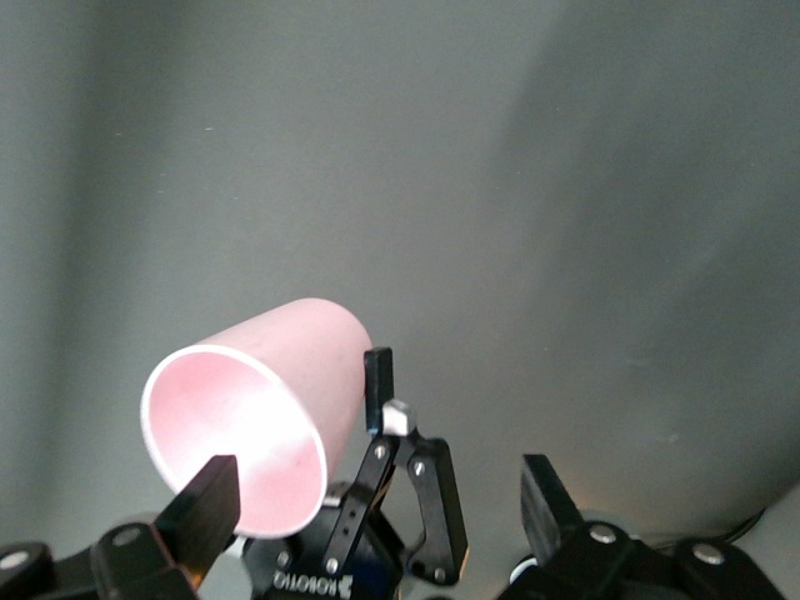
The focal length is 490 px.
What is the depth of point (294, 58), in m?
0.509
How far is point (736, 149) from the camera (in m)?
0.513
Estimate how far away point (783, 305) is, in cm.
58.6
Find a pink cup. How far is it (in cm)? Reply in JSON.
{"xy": [209, 394], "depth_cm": 22.8}
